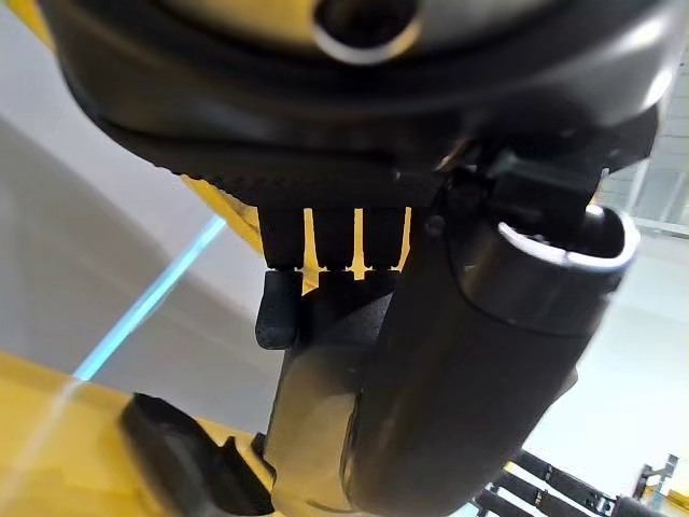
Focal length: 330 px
Find the distance between the point at (x=190, y=161) and the camera.
The camera is 2.5 in from the point at (x=190, y=161).

please estimate depth for the point at (x=197, y=152)
That's 2.4 in.

What's the range from the camera to the point at (x=340, y=50)?
Depth: 1.8 in.

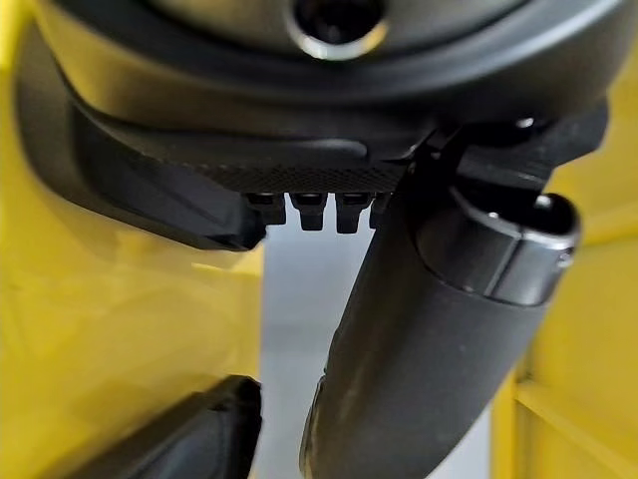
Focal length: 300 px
Find the distance between the point at (x=348, y=344) and the camera.
The camera is 2.9 in from the point at (x=348, y=344).

please estimate depth for the point at (x=261, y=176)
That's 3.0 in.

What's the range from the camera to the point at (x=456, y=371)?
Depth: 2.5 in.

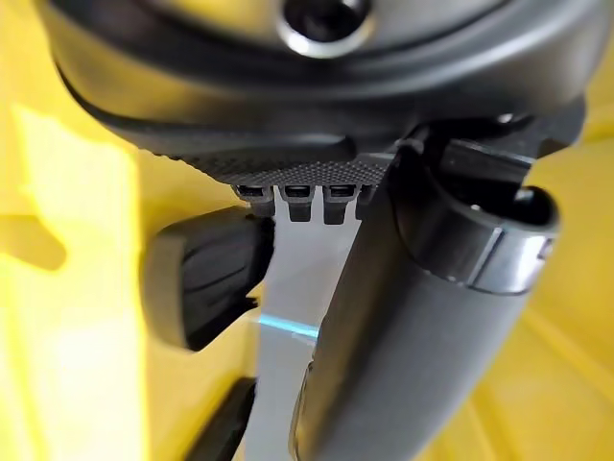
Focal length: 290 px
Find the distance between the point at (x=427, y=364) and the camera.
The camera is 2.5 in from the point at (x=427, y=364).

please estimate depth for the point at (x=63, y=94)
That's 6.4 in.

What's the range from the camera to the point at (x=369, y=233)?
Depth: 2.6 in.

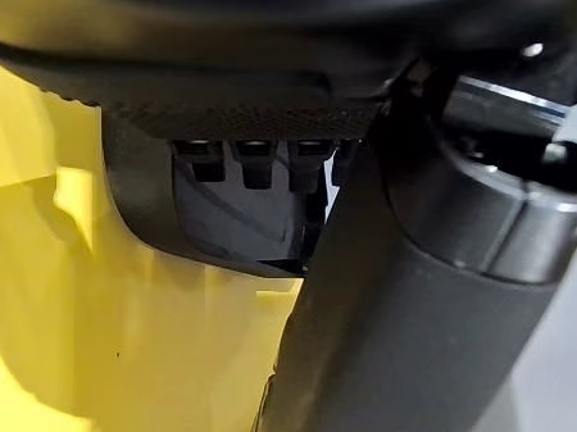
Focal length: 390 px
Find the distance between the point at (x=148, y=204) and the camera.
The camera is 6.2 in from the point at (x=148, y=204).

please estimate depth for the point at (x=423, y=358)
That's 2.5 in.

What's the range from the camera to the point at (x=5, y=96)?
Depth: 4.6 in.

